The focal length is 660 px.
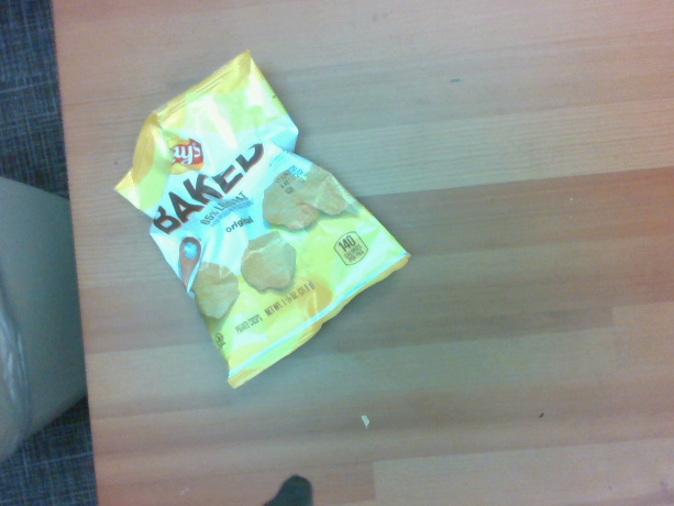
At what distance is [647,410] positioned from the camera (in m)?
0.474

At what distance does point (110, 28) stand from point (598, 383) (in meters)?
0.430

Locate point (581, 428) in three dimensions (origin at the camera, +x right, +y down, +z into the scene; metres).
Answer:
(0.172, 0.124, 0.474)

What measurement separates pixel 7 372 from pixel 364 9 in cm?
45.3

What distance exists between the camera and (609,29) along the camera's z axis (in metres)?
0.476

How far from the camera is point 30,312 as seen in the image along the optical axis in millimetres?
690

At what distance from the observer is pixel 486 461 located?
47.4cm

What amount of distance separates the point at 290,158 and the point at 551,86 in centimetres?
19.3

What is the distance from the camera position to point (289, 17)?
47.9cm

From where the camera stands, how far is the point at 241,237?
1.484ft

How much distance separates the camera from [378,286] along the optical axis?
475 mm

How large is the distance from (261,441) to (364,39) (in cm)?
29.7

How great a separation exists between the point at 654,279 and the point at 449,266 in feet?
0.473

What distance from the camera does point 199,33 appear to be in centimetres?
48.0

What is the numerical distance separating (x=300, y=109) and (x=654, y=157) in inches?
9.95

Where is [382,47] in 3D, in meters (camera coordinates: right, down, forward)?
(0.032, -0.147, 0.478)

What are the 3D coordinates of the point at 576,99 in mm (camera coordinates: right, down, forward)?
(170, -109, 475)

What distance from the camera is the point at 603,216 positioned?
0.474m
